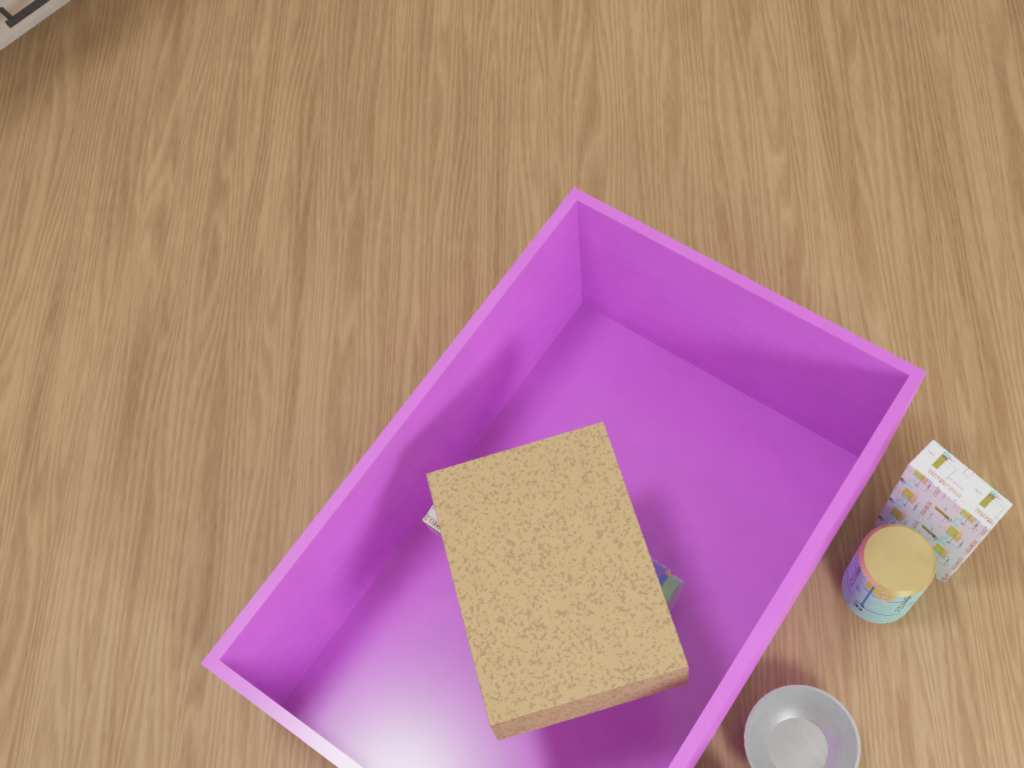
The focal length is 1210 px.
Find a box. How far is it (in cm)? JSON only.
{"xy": [554, 582], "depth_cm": 108.8}
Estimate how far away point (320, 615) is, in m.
1.236
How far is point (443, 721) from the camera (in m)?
1.252
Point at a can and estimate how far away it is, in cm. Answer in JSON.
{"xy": [888, 573], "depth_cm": 117.6}
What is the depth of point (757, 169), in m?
1.523
